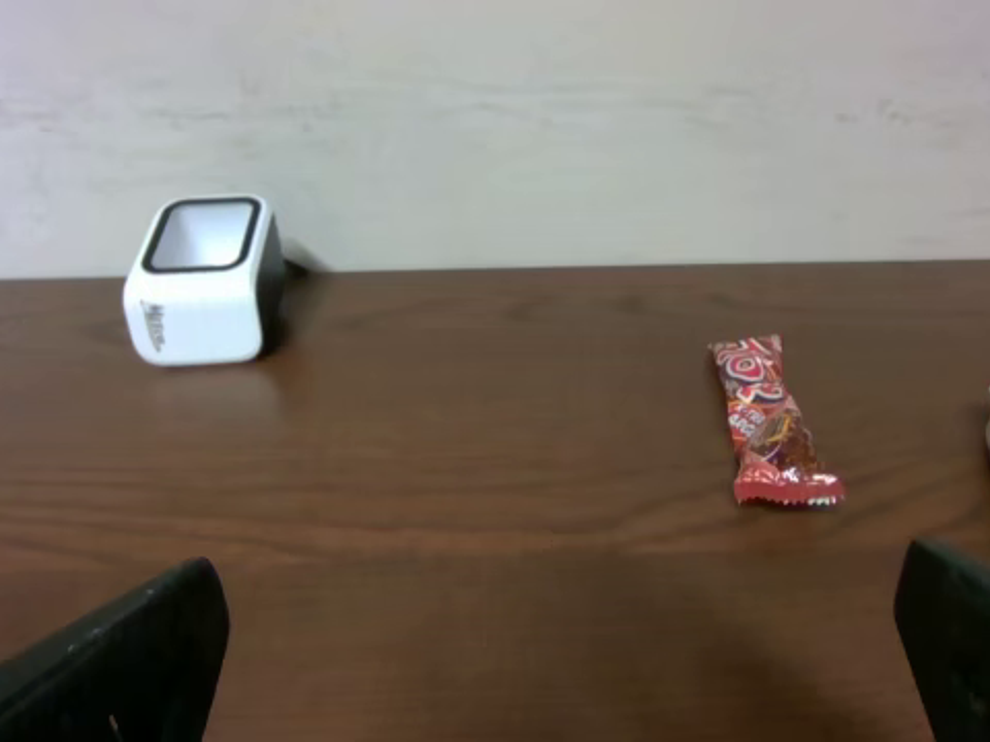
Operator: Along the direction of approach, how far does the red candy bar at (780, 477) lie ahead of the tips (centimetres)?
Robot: 21.4 cm
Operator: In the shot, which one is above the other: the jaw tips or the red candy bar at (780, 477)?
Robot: the red candy bar at (780, 477)
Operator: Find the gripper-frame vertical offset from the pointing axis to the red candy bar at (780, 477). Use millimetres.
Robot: down: 119 mm
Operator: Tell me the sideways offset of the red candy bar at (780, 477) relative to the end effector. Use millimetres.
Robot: right: 117 mm
